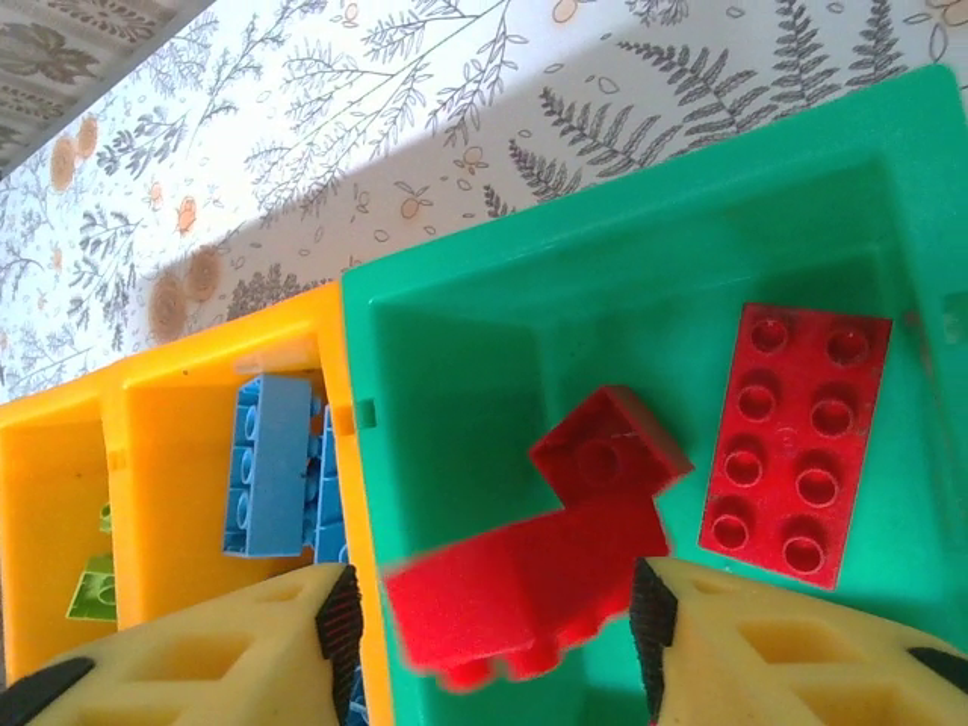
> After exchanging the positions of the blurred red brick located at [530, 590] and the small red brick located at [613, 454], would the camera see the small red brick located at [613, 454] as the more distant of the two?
no
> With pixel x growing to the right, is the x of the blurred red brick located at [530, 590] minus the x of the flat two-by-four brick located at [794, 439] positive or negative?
negative
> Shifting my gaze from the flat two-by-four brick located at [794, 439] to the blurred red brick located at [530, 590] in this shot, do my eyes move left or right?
left
